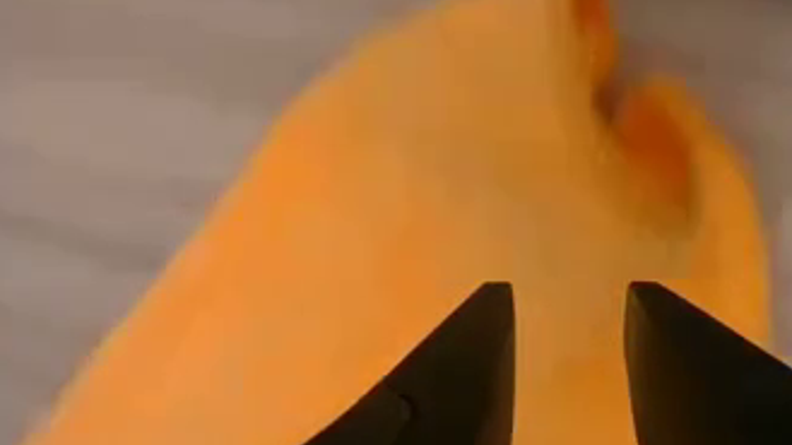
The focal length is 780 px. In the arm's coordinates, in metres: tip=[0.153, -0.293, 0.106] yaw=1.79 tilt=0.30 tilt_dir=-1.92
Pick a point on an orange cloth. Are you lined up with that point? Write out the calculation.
Orange cloth: pixel (446, 174)
Where the gripper would land: (647, 171)
Offset right in the image ≈ -0.055 m
Offset up in the image ≈ -0.004 m
Image right, in the arm's axes = (cos(yaw), sin(yaw)) = (cos(1.79), sin(1.79)) = (-0.217, 0.976)
Image up, in the arm's axes = (-sin(yaw), cos(yaw)) = (-0.976, -0.217)
Move = offset right * image right + offset up * image up = -0.055 * (-0.217, 0.976) + (-0.004) * (-0.976, -0.217) = (0.016, -0.053) m
New position = tip + move = (0.153, -0.293) + (0.016, -0.053) = (0.169, -0.346) m
Length of the move = sqrt(0.016^2 + (-0.053)^2) = 0.055 m
Lined up (within 0.02 m)? 0.055 >= 0.02, so no
